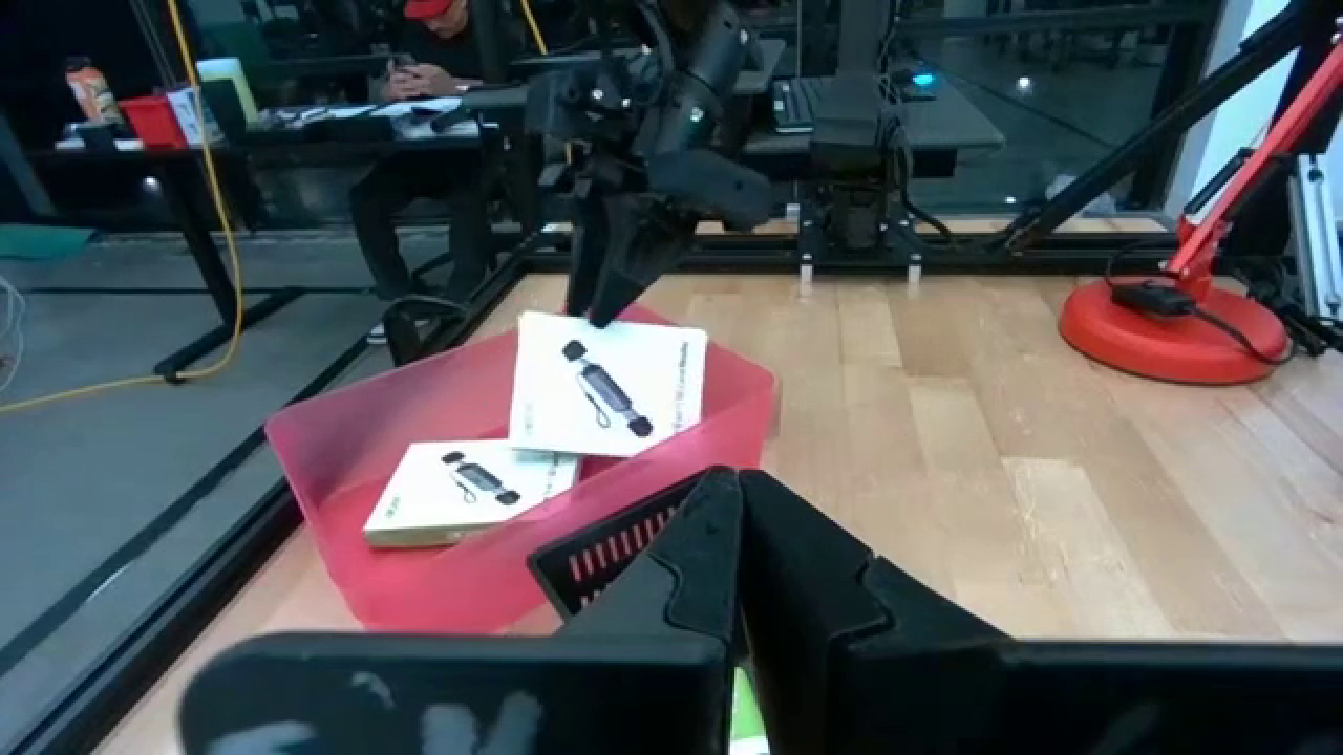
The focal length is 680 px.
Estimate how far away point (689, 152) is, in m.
0.36
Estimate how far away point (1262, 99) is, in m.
0.61
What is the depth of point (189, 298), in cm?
310.9
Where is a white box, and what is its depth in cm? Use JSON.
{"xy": [609, 380], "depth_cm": 42.3}
